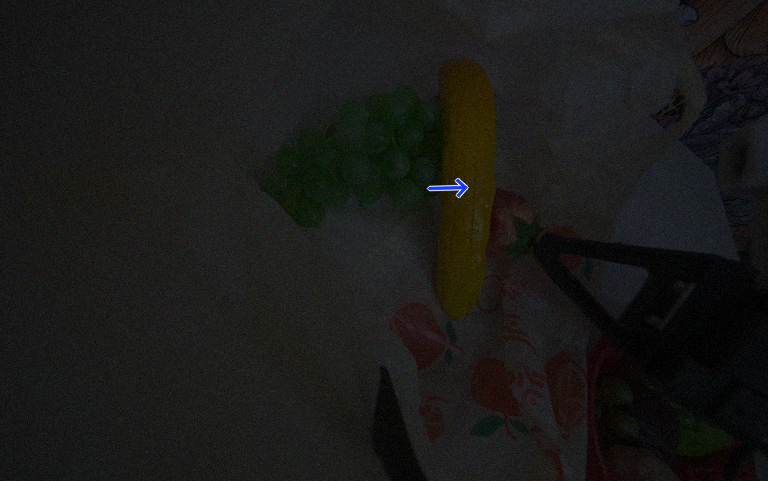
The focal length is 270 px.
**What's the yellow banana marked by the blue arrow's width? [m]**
0.034 m

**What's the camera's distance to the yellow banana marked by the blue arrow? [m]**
0.166 m

